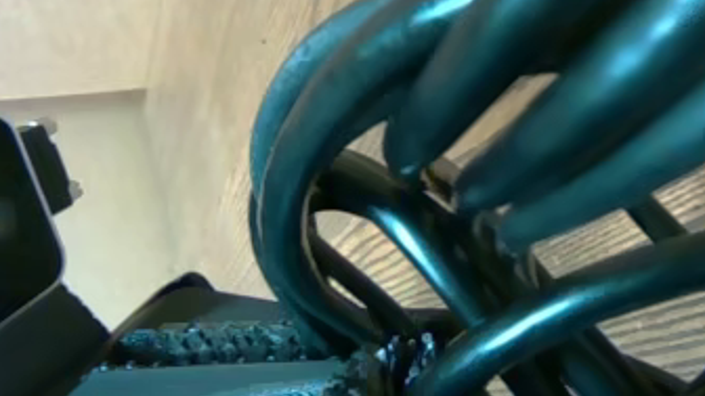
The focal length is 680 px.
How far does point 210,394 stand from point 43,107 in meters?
0.934

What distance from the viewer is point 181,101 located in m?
0.764

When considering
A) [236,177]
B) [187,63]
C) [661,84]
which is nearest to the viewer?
[661,84]

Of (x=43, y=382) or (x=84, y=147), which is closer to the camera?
(x=43, y=382)

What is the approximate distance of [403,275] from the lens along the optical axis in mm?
345

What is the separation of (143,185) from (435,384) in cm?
97.3

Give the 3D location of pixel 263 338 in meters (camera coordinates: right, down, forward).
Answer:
(-0.017, 0.028, 0.144)

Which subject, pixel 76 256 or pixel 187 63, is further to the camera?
pixel 76 256

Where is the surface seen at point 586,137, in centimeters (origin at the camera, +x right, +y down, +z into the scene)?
(2.2, -0.6, 6.3)

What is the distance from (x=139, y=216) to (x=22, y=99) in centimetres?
21.3

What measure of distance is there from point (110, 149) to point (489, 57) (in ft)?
3.306

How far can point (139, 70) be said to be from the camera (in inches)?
36.44

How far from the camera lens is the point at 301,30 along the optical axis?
0.411 m

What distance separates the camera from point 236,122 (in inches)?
22.62

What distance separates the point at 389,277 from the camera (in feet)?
1.185

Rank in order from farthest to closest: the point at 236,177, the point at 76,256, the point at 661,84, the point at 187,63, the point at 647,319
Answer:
the point at 76,256 > the point at 187,63 > the point at 236,177 > the point at 647,319 > the point at 661,84

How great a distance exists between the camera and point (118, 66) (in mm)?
899

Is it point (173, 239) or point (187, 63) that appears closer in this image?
point (187, 63)

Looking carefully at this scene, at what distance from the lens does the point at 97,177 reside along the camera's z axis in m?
0.988

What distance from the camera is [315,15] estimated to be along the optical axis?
0.387 meters

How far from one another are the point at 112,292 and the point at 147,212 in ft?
0.381

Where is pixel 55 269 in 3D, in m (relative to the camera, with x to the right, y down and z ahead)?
(-0.065, 0.015, 0.161)
